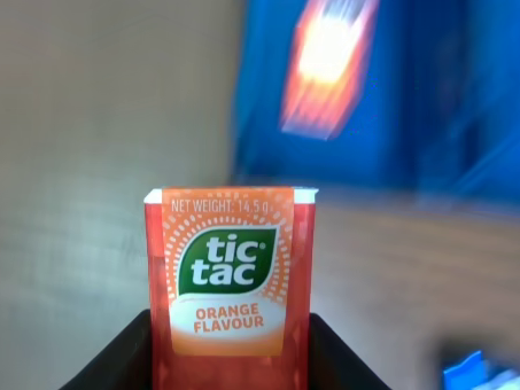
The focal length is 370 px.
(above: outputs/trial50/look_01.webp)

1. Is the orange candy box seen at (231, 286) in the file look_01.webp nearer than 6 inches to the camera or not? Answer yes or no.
yes
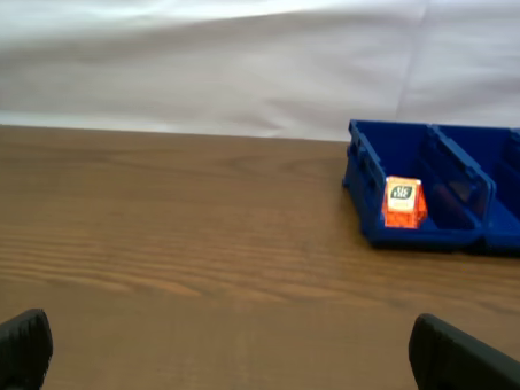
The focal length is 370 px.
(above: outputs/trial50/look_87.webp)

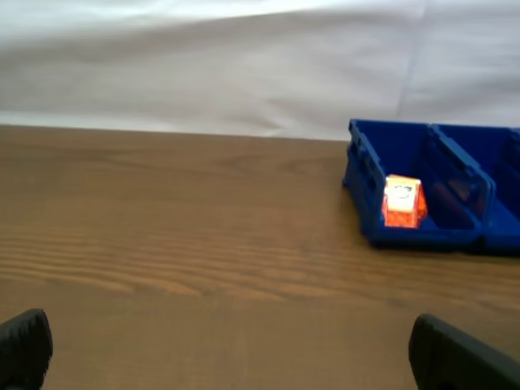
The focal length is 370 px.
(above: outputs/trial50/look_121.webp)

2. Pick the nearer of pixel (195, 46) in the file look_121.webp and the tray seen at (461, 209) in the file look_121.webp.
tray seen at (461, 209) in the file look_121.webp
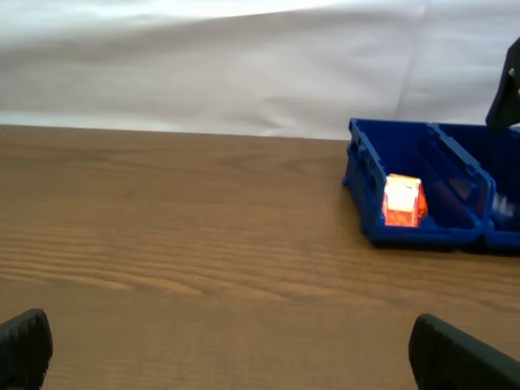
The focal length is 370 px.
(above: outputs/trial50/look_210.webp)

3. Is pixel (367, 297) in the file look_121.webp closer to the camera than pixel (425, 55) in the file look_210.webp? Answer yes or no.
yes
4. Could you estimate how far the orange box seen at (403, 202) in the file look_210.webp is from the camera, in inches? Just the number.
15.3
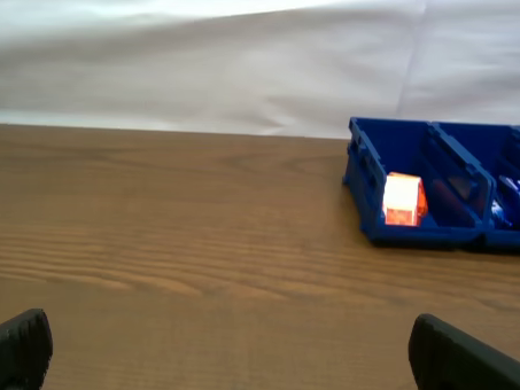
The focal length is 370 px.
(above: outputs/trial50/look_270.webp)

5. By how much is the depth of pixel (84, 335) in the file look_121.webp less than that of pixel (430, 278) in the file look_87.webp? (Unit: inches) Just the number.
3.4
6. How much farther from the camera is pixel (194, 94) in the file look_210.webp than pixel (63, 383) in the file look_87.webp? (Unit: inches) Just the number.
13.5
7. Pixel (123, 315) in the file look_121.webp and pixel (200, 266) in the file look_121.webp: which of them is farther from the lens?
pixel (200, 266) in the file look_121.webp
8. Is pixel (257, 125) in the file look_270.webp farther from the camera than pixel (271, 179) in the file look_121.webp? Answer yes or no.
yes
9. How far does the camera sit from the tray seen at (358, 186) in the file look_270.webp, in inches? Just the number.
17.2
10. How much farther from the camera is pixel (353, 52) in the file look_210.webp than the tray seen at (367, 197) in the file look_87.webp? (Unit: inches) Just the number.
5.7
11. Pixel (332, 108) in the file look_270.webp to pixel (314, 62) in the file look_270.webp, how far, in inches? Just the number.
3.0
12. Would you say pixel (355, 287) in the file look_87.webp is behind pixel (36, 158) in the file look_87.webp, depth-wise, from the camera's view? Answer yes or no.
no
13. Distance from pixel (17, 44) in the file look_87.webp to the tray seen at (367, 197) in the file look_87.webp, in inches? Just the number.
22.2
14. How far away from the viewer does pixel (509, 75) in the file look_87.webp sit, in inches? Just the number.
22.3
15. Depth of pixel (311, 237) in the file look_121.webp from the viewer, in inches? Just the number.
15.8
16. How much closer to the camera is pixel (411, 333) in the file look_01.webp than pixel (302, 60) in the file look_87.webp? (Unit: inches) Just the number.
13.1
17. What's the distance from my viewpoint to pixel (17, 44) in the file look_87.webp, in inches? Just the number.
21.4
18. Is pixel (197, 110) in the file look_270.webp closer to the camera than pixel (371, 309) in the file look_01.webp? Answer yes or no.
no
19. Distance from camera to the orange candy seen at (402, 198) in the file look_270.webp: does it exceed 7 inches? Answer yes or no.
yes
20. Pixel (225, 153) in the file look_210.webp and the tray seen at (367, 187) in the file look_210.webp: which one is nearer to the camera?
tray seen at (367, 187) in the file look_210.webp
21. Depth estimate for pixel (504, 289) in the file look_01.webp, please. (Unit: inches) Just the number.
9.0
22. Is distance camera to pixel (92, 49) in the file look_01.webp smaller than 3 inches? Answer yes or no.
no
